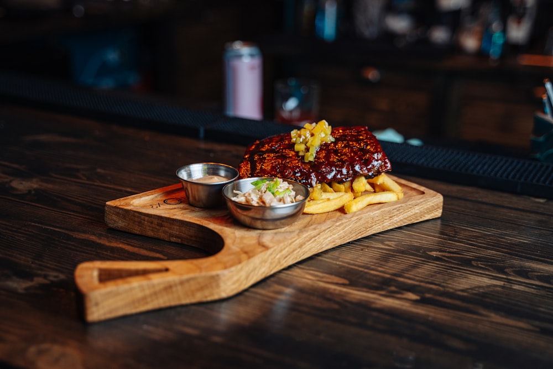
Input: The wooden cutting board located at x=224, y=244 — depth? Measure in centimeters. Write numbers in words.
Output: Eighty-seven centimetres
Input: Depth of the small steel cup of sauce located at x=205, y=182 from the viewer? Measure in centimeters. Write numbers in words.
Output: Ninety-three centimetres
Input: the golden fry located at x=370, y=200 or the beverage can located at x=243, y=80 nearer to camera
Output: The golden fry
